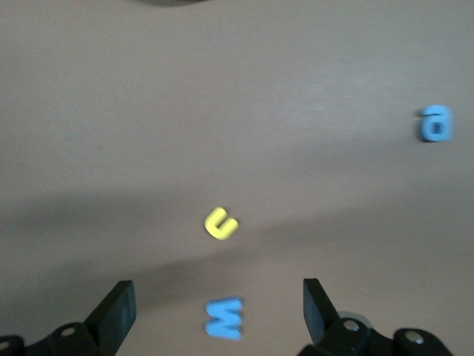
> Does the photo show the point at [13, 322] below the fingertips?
Yes.
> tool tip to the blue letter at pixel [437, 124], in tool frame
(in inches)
7.9 inches to the right; 3.9 inches up; 4.5 inches forward.
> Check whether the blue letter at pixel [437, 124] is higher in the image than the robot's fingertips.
Yes.
